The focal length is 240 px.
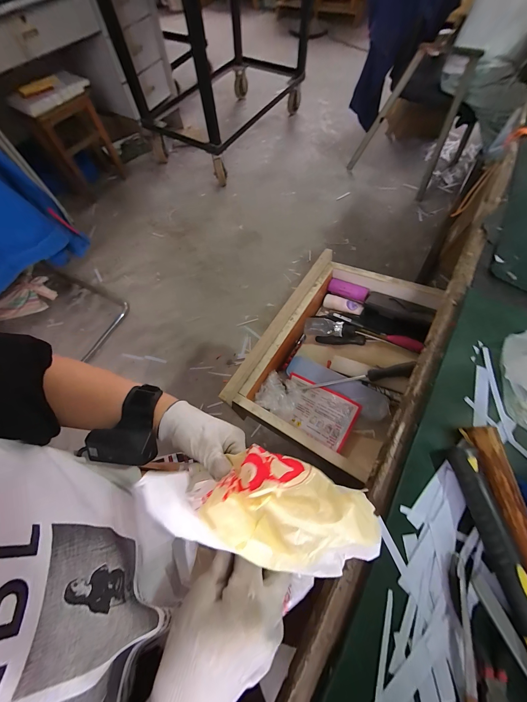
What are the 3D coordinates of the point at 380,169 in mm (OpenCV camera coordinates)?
(833, -1300, 1748)

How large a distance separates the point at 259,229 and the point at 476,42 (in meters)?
1.27

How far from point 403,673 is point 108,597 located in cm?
24.0

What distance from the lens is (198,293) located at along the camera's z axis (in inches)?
52.66

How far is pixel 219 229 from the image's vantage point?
60.48 inches

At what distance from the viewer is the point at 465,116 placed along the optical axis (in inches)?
54.70

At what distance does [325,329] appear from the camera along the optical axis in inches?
21.39

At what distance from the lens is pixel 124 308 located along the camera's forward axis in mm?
1305

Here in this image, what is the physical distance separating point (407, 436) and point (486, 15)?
6.315 feet

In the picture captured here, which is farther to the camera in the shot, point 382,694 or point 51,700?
point 382,694

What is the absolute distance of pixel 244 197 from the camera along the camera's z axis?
5.621ft

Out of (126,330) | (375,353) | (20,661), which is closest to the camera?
(20,661)

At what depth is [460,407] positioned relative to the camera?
0.28 meters

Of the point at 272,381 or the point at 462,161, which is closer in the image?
the point at 272,381

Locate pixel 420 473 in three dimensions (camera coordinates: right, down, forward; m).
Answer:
(0.163, 0.128, 0.255)

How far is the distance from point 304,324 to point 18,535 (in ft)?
1.68

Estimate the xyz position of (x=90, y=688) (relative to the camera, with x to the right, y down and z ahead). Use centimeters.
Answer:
(-9.2, 18.1, 13.1)

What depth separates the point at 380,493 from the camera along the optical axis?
254mm

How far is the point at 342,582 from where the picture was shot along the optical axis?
22.8cm

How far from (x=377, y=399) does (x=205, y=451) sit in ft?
1.11

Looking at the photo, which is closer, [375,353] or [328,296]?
[375,353]

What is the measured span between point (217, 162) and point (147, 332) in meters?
1.32

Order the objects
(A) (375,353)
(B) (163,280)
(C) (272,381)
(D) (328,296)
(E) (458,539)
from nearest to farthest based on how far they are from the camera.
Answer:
(E) (458,539)
(C) (272,381)
(A) (375,353)
(D) (328,296)
(B) (163,280)
